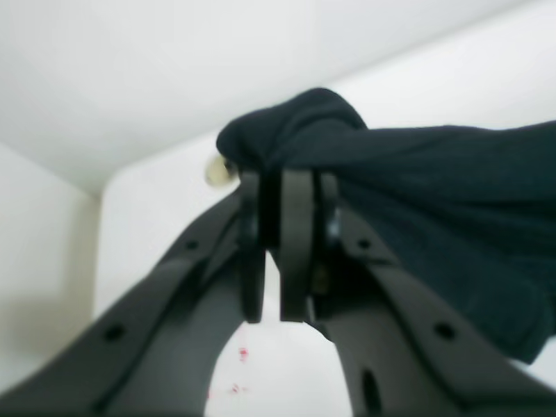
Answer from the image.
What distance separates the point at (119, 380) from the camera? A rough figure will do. ~0.05 m
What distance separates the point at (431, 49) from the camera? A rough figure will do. ~0.51 m
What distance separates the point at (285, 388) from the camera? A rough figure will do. ~0.39 m
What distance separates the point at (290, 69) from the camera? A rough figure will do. ~0.58 m
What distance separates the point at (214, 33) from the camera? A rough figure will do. ~0.52 m
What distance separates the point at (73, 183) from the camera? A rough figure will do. ~0.81 m
